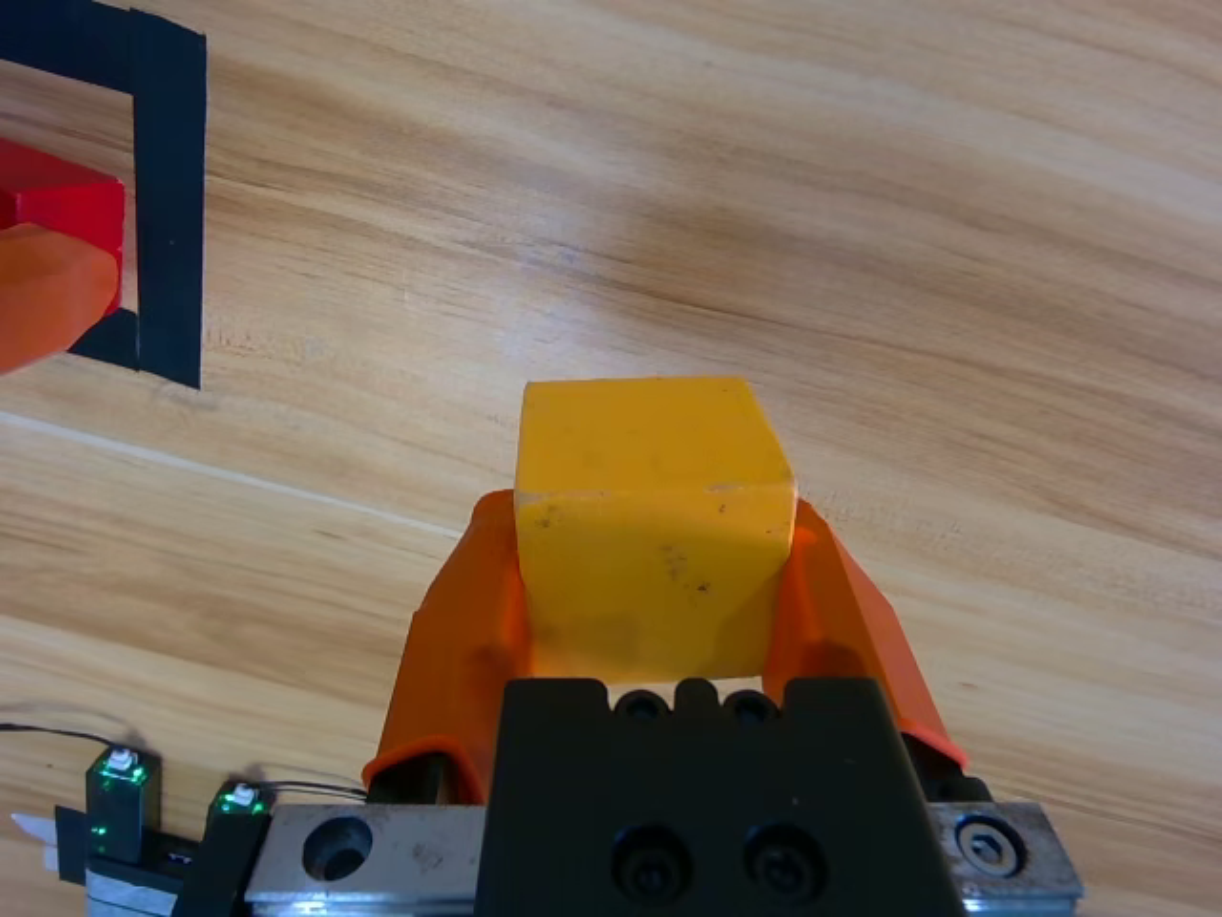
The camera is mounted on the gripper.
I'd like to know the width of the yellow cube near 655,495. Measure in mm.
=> 44 millimeters.
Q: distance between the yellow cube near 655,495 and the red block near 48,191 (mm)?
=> 179 millimeters.
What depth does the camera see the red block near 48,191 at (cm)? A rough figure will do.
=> 19 centimeters.
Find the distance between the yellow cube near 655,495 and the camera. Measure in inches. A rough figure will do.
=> 5 inches.
